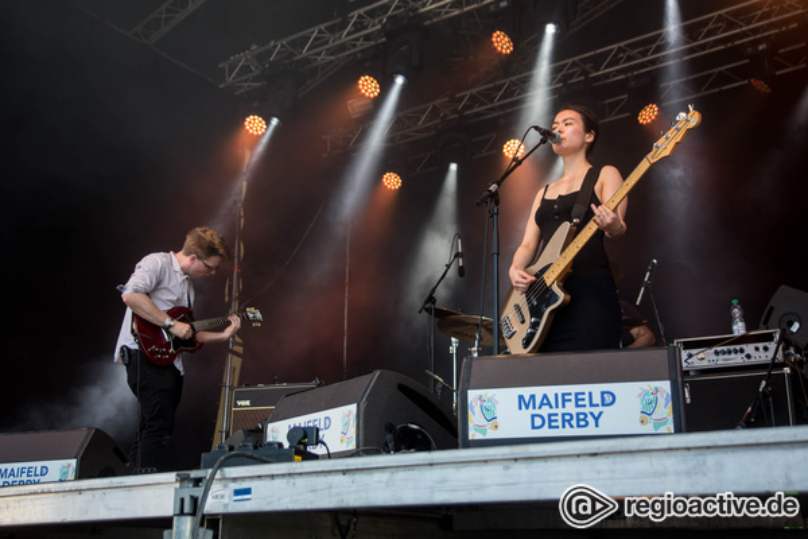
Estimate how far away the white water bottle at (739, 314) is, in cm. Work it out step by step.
Opposite edges: (737, 299), (739, 334)
Actual size ~ 31.9 cm
Size in the image = sqrt((739 - 737)**2 + (334 - 299)**2) = 35 px
Focal length ~ 690 px
Depth = focal length * actual size / size in the image = 690 * 31.9 / 35 = 628.9 cm
